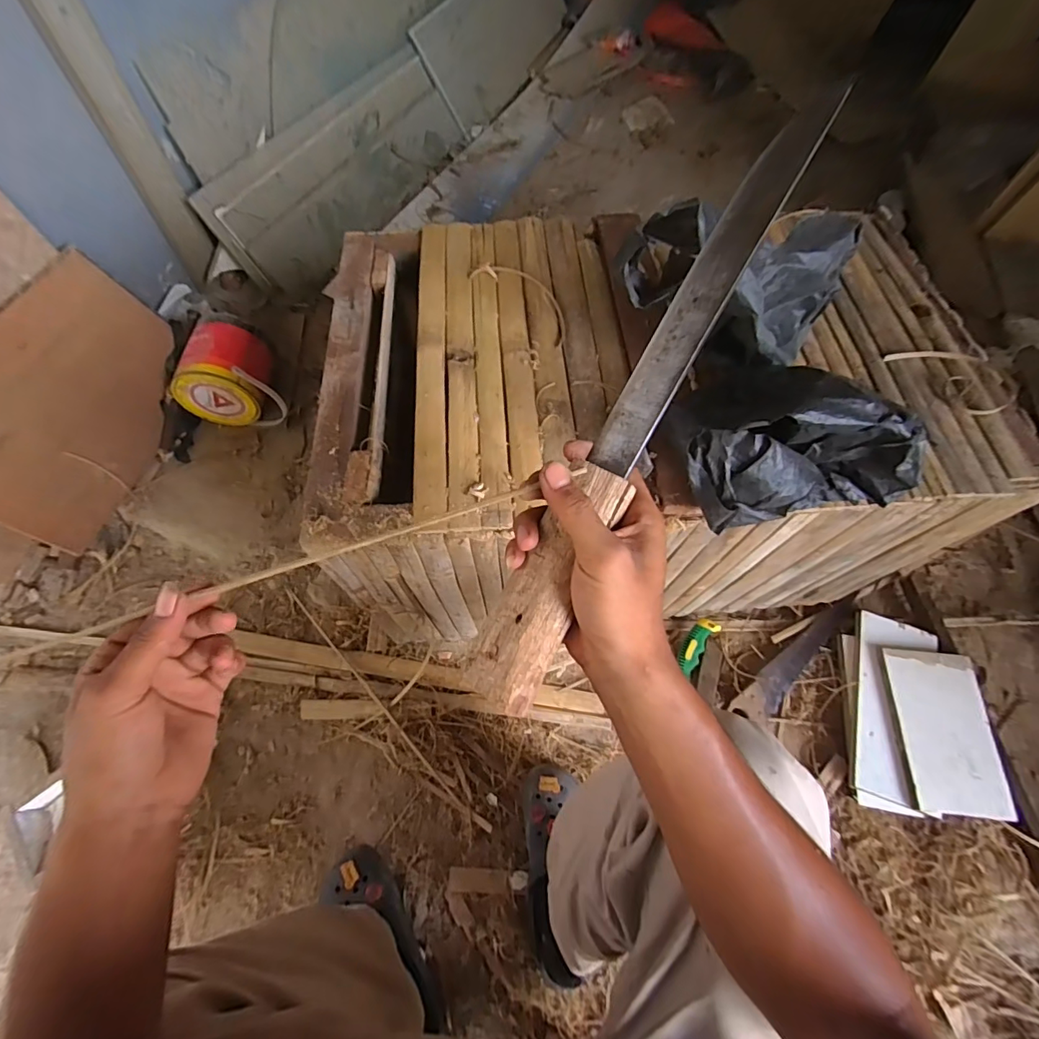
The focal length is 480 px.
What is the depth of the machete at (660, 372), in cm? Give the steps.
Opposite edges: (828, 86), (499, 714)
Actual size ≈ 41.3 cm
Size in pixels = sqrt((828 - 499)^2 + (714 - 86)^2) = 709 px
Distance = focal length * actual size / size in pixels = 480 * 41.3 / 709 = 28.0 cm
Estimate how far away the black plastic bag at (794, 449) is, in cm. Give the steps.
Opposite edges: (684, 464), (921, 421)
Actual size ≈ 21.5 cm
Size in pixels = sqrt((921 - 684)^2 + (464 - 421)^2) = 241 px
Distance = focal length * actual size / size in pixels = 480 * 21.5 / 241 = 42.8 cm
